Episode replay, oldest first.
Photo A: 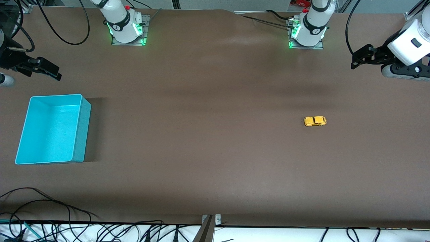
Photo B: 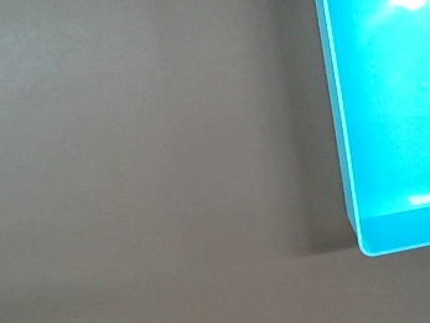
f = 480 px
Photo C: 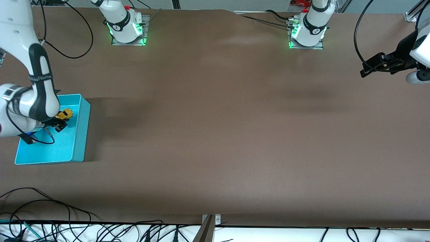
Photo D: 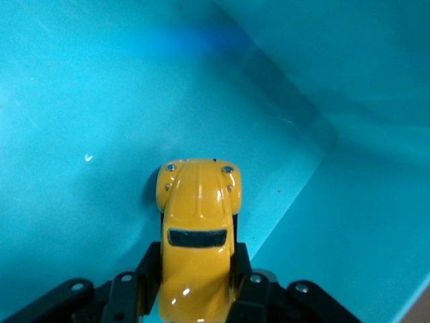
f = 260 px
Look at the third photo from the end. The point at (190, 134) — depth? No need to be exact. 59 centimeters
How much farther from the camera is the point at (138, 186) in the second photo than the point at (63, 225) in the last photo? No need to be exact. 45 centimeters
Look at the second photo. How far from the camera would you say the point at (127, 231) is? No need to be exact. 62 centimeters
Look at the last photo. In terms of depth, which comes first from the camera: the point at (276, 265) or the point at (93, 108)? the point at (93, 108)
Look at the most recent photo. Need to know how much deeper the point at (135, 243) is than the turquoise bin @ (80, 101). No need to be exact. 4 centimeters
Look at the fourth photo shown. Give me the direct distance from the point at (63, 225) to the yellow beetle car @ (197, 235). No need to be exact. 9 centimeters
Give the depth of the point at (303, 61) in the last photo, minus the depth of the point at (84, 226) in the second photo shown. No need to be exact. -46 centimeters
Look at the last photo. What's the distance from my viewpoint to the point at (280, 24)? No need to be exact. 14 centimeters
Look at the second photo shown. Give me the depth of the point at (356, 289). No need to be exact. 61 centimeters
